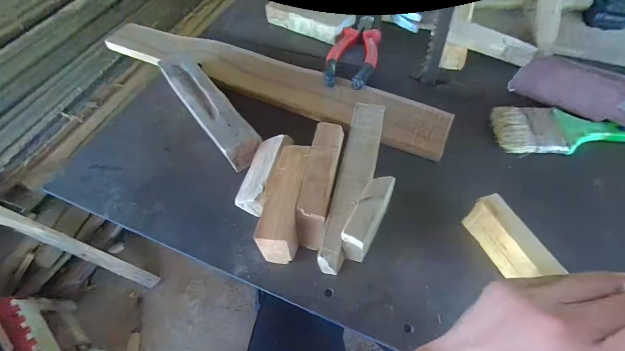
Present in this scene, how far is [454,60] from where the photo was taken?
0.397m

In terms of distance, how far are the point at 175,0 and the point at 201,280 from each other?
1.256m

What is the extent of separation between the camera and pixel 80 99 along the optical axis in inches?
41.09

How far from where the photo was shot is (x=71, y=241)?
92.6 centimetres

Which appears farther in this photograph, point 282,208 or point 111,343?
point 111,343

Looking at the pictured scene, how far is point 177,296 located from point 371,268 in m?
0.933

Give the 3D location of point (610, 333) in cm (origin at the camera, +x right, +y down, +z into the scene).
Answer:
(14.8, 7.9, 14.7)

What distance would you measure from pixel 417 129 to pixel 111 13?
1.389 metres

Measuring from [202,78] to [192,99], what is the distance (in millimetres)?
32

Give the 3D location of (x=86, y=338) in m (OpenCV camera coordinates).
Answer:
(-0.664, 0.479, 0.863)

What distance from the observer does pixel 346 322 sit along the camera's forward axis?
0.814 ft

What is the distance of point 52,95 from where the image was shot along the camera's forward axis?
102.8 cm

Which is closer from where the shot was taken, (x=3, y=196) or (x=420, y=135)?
(x=420, y=135)

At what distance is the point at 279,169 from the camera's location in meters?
0.259

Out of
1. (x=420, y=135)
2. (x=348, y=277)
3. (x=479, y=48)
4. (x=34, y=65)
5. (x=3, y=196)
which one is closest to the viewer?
(x=348, y=277)

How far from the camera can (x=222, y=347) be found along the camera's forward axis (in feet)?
2.994

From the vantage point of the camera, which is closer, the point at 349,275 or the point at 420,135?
the point at 349,275

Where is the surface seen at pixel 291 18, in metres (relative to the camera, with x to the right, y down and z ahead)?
(-0.032, -0.242, 0.454)

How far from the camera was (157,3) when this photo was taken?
4.306 ft

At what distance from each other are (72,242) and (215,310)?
0.496m

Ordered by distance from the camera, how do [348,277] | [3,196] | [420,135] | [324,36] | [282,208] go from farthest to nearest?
[3,196] > [324,36] > [420,135] > [348,277] > [282,208]

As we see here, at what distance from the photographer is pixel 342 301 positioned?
254 mm

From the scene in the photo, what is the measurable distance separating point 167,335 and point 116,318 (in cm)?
19.0
